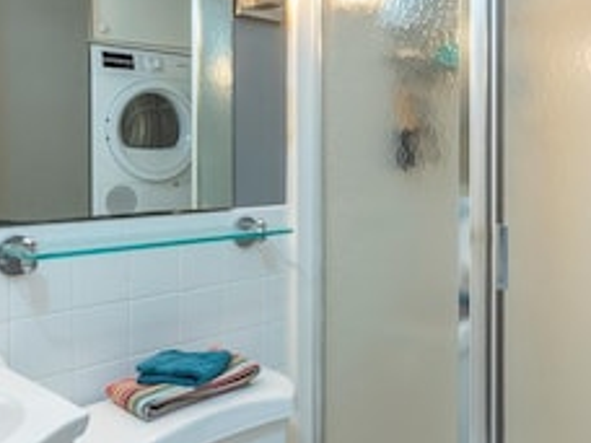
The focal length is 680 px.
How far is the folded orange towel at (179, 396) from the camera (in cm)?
127.8
